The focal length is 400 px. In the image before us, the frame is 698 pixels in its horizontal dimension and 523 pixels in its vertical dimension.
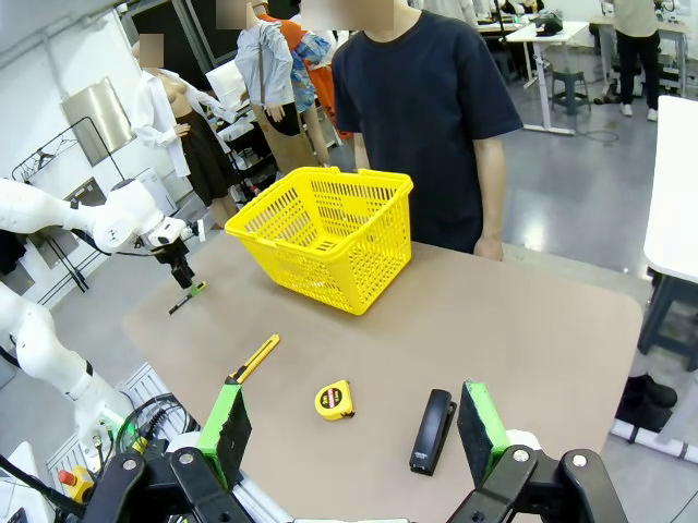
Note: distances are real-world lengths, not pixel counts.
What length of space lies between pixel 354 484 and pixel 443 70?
29.37 inches

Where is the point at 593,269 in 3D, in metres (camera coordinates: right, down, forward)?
(1.291, -0.007, 1.820)

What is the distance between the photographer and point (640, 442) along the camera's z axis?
3.436ft

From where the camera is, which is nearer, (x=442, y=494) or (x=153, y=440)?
(x=442, y=494)

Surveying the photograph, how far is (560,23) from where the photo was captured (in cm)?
242.6

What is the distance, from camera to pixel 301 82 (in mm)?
2253

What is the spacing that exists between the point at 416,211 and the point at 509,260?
1.311m

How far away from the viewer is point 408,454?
0.522 meters

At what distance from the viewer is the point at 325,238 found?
39.18 inches

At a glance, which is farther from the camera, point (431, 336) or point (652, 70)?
point (652, 70)

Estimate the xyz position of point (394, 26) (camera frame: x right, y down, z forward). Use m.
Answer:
(0.090, -0.490, 0.686)

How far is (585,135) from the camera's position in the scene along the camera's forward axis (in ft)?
9.291

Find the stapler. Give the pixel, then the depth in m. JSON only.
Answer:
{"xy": [435, 430], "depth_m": 0.495}

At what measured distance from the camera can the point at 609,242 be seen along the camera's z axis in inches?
75.47

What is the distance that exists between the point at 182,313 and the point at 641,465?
1.587 m

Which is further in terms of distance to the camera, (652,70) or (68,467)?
(652,70)

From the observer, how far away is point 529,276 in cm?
69.9

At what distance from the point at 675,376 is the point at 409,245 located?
1.342 metres
